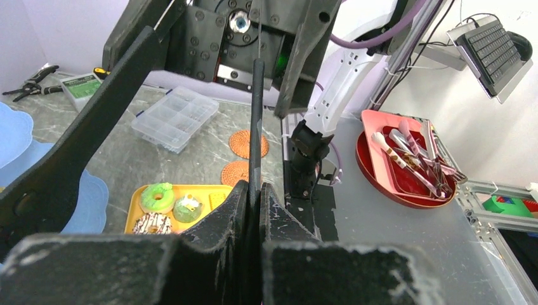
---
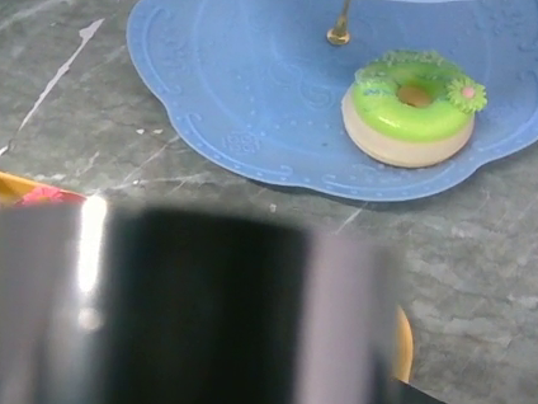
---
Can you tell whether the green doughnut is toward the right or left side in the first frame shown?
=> left
